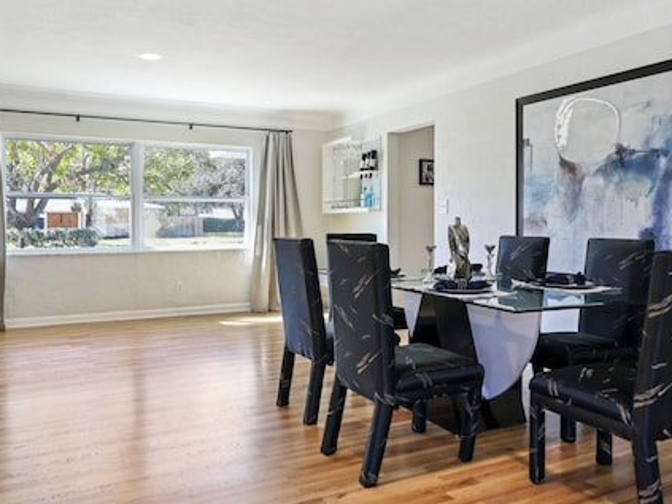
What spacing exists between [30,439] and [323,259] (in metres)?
4.71

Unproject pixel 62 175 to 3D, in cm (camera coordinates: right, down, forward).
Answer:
(-290, -81, 665)

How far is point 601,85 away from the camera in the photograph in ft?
13.1

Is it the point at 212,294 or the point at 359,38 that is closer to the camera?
the point at 359,38

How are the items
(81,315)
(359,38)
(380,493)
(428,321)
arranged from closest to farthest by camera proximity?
(380,493), (428,321), (359,38), (81,315)

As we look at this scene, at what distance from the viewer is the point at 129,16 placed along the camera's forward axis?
4.00 metres

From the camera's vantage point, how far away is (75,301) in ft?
22.0

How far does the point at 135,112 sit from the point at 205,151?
2.98 feet

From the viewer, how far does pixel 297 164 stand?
7708 millimetres

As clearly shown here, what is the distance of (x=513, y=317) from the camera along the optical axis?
9.31 ft

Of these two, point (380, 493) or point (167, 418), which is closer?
point (380, 493)

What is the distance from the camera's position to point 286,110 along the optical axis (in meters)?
7.32

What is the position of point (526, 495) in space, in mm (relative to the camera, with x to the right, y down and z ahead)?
(746, 950, 2388)

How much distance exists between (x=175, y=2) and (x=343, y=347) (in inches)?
93.4

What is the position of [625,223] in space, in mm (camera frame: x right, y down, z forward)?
(1825, -180, 3817)

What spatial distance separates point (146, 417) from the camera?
3.44m

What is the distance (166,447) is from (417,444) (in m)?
1.20

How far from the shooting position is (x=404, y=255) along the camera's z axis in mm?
6758

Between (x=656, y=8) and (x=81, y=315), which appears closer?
(x=656, y=8)

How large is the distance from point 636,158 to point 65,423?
11.9 feet

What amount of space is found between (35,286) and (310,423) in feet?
14.6

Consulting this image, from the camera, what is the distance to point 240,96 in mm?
6540

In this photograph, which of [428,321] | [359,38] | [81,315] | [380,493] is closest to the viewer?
[380,493]
